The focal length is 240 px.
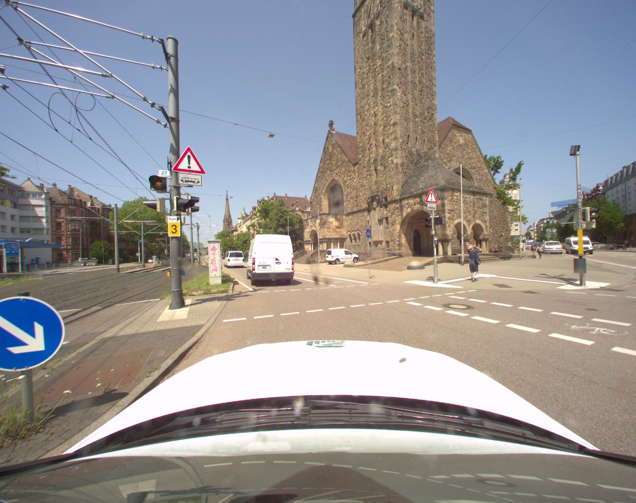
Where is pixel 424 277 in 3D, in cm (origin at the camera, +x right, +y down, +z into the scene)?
(592, 155, 1380)

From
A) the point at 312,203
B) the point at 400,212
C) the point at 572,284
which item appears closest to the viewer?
the point at 572,284

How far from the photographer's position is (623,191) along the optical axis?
2287 inches

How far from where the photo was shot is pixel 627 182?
55625 mm

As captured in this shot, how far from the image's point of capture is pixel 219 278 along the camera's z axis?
11124 mm

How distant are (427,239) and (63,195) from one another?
8811 cm

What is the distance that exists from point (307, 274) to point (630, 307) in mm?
15400

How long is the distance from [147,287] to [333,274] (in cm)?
1122

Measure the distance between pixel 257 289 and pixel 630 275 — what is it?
18188mm

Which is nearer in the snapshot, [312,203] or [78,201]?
[312,203]

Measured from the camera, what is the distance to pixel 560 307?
6.38 m

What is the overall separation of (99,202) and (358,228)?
89.8 m

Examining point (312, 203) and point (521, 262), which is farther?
point (312, 203)

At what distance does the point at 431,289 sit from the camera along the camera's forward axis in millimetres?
9918

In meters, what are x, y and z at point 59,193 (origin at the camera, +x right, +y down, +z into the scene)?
(-68.63, -14.70, 62.22)

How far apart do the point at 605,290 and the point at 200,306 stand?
14.4m

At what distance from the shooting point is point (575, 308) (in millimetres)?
6241

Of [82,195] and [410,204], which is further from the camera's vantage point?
[82,195]

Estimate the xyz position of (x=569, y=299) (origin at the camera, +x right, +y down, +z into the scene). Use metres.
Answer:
(7.97, 1.56, 7.69)

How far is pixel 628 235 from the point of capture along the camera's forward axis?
183ft

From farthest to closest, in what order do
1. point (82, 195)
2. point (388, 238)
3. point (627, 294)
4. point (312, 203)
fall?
point (82, 195), point (312, 203), point (388, 238), point (627, 294)

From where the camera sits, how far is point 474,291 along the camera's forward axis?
9.21 m

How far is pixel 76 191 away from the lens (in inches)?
2931
